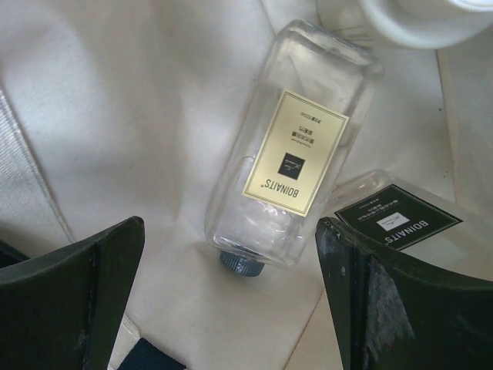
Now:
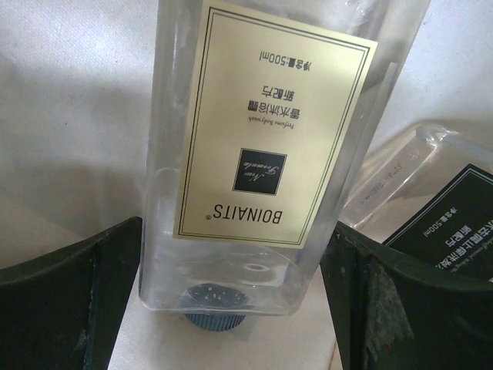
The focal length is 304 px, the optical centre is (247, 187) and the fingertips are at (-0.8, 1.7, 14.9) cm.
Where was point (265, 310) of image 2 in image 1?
[276, 259]
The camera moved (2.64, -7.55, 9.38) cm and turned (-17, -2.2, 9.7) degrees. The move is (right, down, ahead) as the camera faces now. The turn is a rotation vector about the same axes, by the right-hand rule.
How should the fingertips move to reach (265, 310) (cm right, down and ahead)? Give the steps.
Same point in image 1: (276, 259)
Lens distortion: small
Without the rotation = (276, 259) rotated by (17, 2.2, -9.7) degrees = (291, 161)
Shift in y = 161 - 310 = -149 px
Pixels from centre = 161 - 187 = -26 px
Depth = (focal length * move down - pixels from centre * move ahead) / shift = (304 * (-7.55) - (-26) * 9.38) / (-149) = (-2295.2 - (-243.88)) / (-149) = -2051.32 / (-149) = 13.8 cm
Right of the camera = (x - centre x) * depth / focal length = (265 - 247) * 13.8 / 304 = 0.8 cm
Down from the camera = (y - centre y) * depth / focal length = (310 - 187) * 13.8 / 304 = 5.6 cm
From the fingertips = (right, down, depth) - fingertips = (0.8, 5.6, 13.8) - (-0.8, 1.7, 14.9) = (1.6, 3.9, -1.1) cm
Is that point where the fingertips would close? maybe
